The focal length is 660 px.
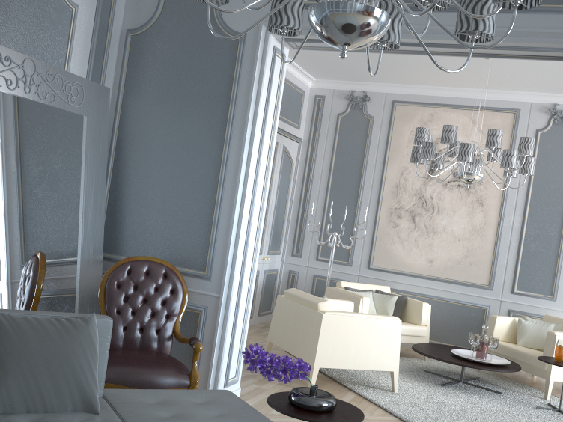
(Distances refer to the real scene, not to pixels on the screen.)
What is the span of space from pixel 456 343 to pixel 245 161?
399cm

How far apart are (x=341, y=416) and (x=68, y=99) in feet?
7.39

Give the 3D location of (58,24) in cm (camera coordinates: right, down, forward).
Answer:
(-122, -102, 361)

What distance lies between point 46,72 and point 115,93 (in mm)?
681

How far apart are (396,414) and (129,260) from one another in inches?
78.6

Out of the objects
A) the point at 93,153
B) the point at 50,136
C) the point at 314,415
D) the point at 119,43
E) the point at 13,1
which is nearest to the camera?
the point at 314,415

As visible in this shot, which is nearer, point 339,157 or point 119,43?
point 119,43

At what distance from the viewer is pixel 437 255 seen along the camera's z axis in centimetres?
697

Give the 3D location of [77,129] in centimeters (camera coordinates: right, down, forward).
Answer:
(-117, -47, 377)

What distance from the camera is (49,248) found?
3.55m

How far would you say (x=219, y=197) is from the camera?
3831mm

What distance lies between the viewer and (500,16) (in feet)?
11.0

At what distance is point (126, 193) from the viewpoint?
407 centimetres

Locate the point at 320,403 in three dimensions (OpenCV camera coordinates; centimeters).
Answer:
(16, 79, 271)

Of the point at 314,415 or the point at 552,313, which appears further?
the point at 552,313

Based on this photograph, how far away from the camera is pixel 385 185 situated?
720 centimetres

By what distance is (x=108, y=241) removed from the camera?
4.09 m

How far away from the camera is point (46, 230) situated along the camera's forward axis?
11.6ft

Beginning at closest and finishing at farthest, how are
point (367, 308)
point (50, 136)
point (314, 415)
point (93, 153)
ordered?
point (314, 415) < point (50, 136) < point (93, 153) < point (367, 308)

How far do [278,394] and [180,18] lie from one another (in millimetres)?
2339

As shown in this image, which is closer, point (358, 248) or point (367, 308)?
point (367, 308)

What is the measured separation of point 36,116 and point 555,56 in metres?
2.71

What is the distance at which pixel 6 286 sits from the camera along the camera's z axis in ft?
10.7
